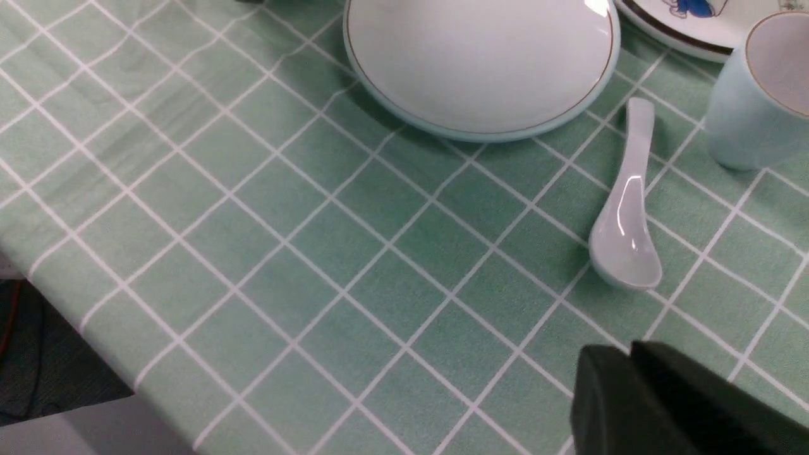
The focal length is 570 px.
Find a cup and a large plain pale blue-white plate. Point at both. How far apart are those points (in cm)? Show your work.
Cup: pixel (756, 121), depth ≈ 30.8 cm
Large plain pale blue-white plate: pixel (487, 70), depth ≈ 38.1 cm
Gap in the image plane ≈ 14.3 cm
Depth gap = 38.1 - 30.8 = 7.3 cm
Straight-line distance = sqrt(gap in the image plane^2 + depth gap^2) = sqrt(14.3^2 + 7.3^2) = 16.1 cm
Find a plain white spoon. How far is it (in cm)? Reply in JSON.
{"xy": [624, 258], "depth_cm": 33.1}
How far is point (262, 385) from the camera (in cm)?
30.7
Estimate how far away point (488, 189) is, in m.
0.356
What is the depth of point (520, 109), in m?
0.366
